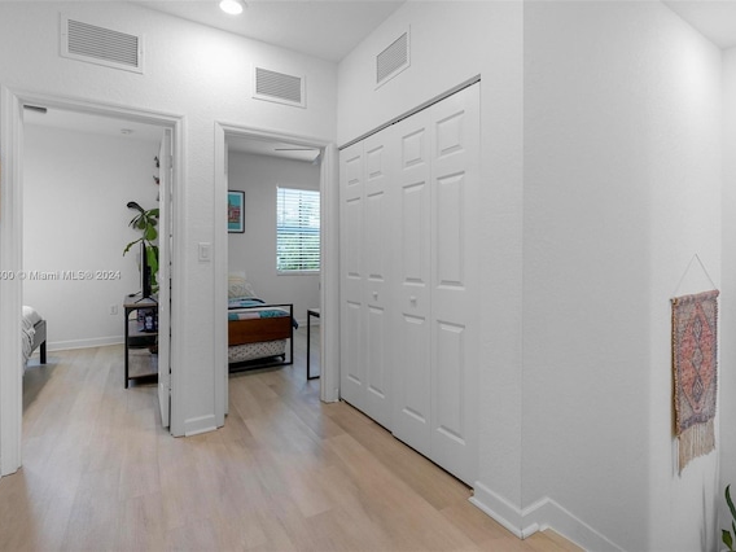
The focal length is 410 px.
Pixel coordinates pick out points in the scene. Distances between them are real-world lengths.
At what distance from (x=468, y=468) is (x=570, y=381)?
26.5 inches

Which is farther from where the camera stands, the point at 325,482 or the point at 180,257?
the point at 180,257

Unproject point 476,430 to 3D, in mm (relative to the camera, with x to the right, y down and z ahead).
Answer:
(540, 771, 2030)

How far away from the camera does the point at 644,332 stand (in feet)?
7.59

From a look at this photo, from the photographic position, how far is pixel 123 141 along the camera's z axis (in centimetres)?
540

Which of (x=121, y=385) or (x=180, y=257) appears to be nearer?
(x=180, y=257)

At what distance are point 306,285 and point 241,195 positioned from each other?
5.88 feet

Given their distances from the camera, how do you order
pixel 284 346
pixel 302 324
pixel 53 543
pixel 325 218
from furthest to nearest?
pixel 302 324 → pixel 284 346 → pixel 325 218 → pixel 53 543

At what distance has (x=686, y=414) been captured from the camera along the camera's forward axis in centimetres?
259

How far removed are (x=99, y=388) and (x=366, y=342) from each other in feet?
8.16

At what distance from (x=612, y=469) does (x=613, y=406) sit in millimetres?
349

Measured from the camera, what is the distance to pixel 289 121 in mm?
3004

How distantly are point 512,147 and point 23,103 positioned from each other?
8.54ft

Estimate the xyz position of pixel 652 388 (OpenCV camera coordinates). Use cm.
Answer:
(164, 65, 235)

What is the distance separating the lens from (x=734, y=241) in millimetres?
2938

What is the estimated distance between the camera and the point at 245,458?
93.0 inches

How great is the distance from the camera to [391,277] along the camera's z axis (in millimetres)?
2650

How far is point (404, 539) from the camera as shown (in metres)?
1.70

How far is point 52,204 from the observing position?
5021 mm

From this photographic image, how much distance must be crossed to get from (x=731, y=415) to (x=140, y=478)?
3.92m

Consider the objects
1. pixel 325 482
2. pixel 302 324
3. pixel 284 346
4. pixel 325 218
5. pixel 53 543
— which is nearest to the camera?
pixel 53 543

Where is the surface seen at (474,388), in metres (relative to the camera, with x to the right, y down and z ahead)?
(0.53, 0.56, 2.03)

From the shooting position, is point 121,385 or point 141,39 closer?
point 141,39
